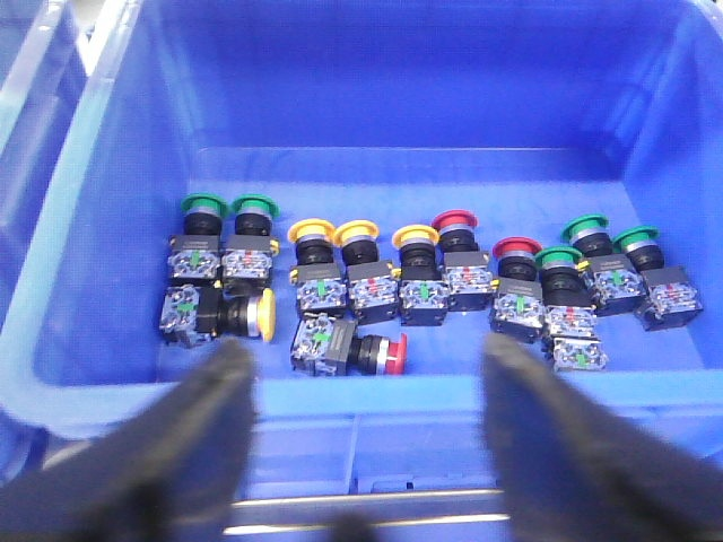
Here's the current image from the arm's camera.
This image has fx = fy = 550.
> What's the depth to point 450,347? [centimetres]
42 centimetres
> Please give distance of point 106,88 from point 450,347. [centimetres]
29 centimetres
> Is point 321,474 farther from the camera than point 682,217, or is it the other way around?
point 682,217
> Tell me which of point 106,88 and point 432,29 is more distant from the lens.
point 432,29
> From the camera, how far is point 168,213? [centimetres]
42 centimetres
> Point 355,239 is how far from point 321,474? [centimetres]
18 centimetres
